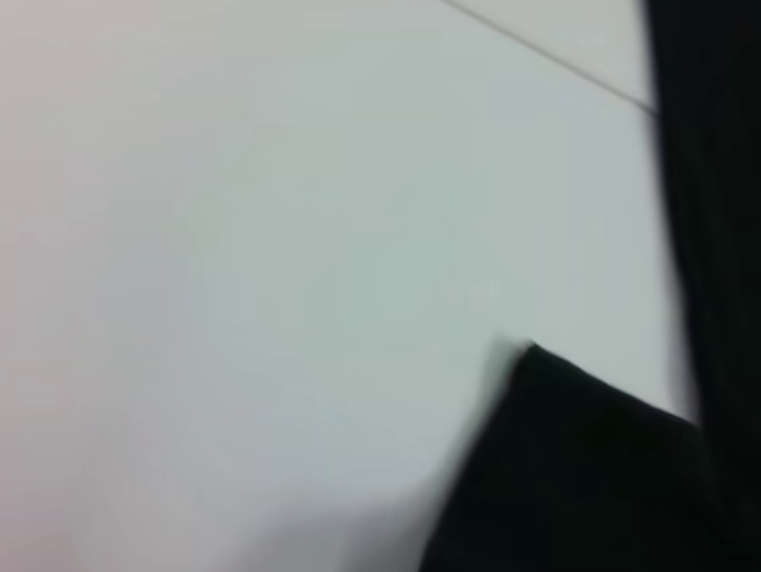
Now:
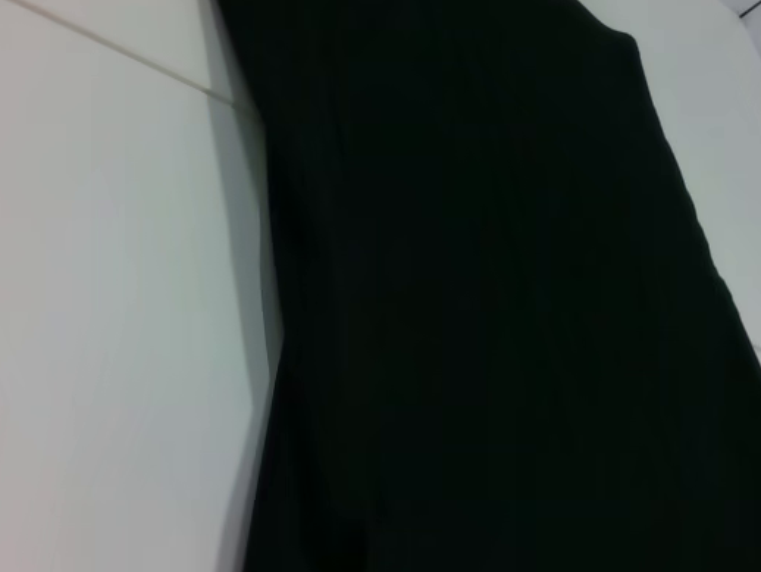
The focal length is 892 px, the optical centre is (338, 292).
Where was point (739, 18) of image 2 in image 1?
out of view
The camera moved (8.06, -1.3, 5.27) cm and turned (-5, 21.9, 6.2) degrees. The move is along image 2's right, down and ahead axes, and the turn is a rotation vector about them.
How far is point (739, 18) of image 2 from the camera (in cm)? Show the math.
Same point in image 1: out of view, so can't triangulate
Depth ≈ 107.3 cm
